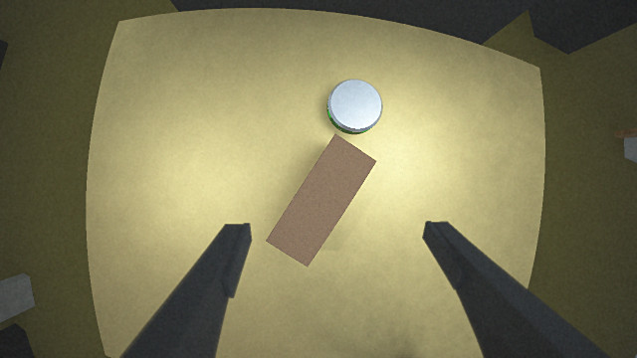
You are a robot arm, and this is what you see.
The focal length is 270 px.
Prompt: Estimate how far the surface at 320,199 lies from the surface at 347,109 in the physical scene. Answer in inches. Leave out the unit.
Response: 6

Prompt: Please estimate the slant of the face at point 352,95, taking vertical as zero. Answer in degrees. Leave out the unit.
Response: 90

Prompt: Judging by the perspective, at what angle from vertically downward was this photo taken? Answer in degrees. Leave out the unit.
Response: 2

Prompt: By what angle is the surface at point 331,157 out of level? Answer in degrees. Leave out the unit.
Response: 0

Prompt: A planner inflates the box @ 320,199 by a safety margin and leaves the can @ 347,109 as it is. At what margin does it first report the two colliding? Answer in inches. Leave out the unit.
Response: 1

